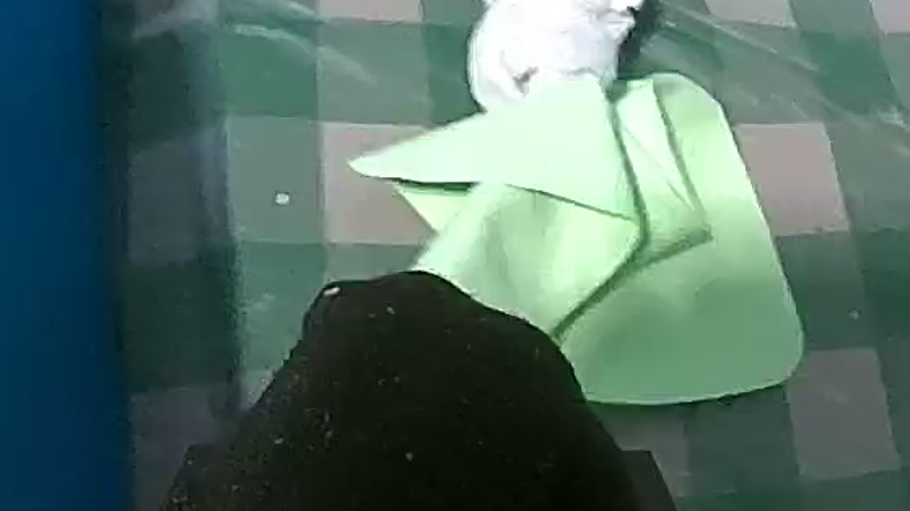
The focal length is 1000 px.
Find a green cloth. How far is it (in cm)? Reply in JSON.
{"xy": [595, 214], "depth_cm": 22.7}
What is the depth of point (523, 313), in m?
0.223
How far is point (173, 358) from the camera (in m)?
0.248
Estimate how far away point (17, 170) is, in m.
0.202
